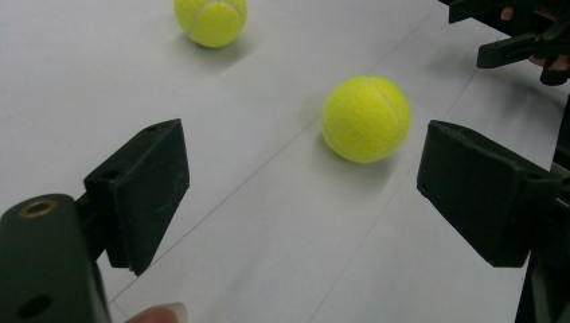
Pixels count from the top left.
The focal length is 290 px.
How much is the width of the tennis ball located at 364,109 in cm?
roughly 6.2 cm
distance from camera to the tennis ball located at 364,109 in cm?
Estimated at 19.9 cm.
